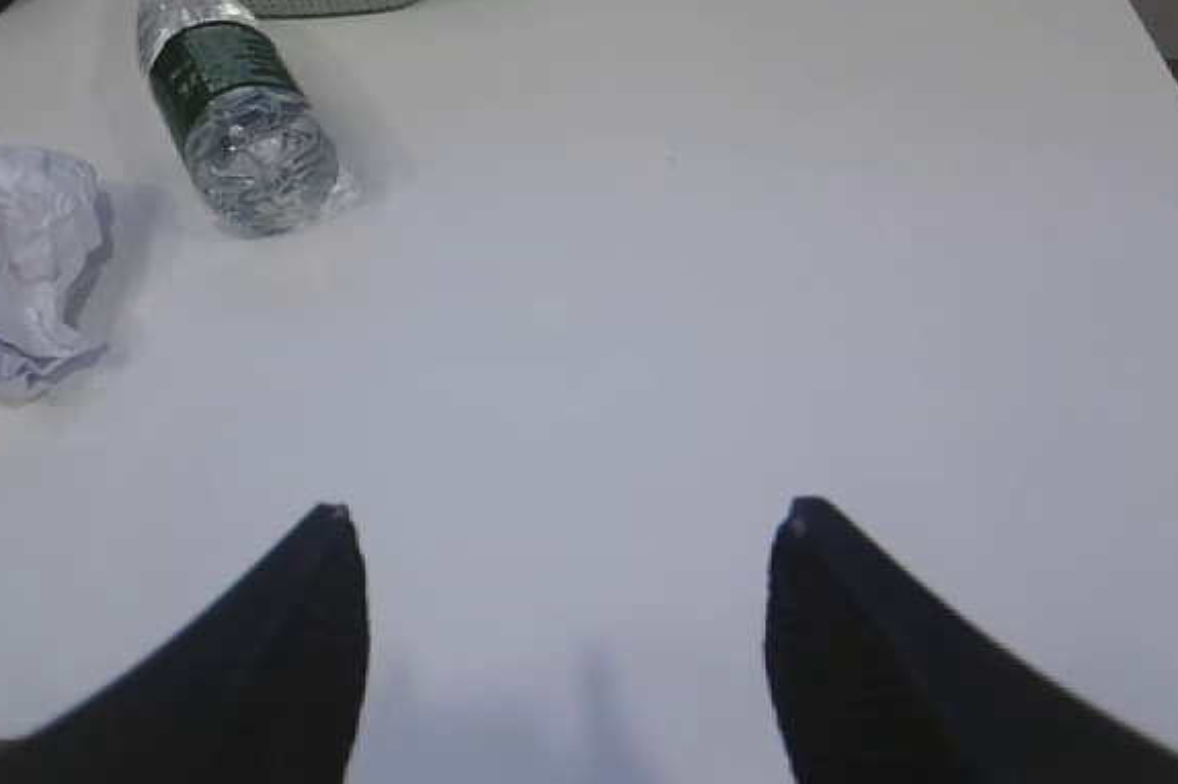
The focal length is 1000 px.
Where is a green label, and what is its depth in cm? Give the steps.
Position in the image: (212, 58)
Edge pixels: (159, 103), (272, 45)
Apparent span = √((272 - 159)² + (103 - 45)²) = 127 px
Physical span ≈ 5.4 cm
Depth = focal length · physical span / apparent span = 1000 · 5.4 / 127 = 42.5 cm
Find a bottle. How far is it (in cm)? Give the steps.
Position in the image: (259, 152)
Edge pixels: (170, 132), (284, 65)
Apparent span = √((284 - 170)² + (132 - 65)²) = 132 px
Physical span ≈ 5.5 cm
Depth = focal length · physical span / apparent span = 1000 · 5.5 / 132 = 41.7 cm
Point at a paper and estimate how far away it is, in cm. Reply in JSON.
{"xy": [3, 218], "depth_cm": 38.4}
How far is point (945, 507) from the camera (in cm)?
35.5
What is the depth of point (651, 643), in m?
0.33
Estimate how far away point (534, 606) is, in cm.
34.0
